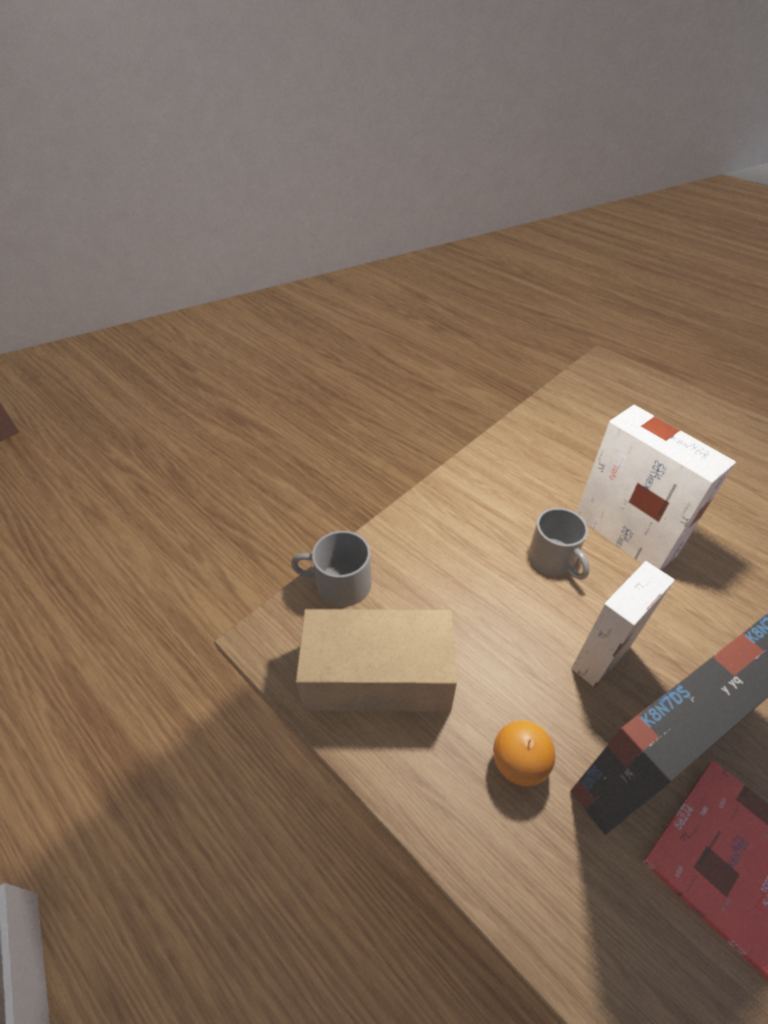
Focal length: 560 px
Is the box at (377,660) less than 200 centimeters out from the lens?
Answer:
Yes
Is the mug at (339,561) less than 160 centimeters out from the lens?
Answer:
Yes
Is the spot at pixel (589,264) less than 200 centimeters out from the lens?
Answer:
No
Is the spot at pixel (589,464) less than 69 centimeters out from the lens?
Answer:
No
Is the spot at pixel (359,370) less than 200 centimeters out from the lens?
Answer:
No
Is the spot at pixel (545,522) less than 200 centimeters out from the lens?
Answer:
Yes
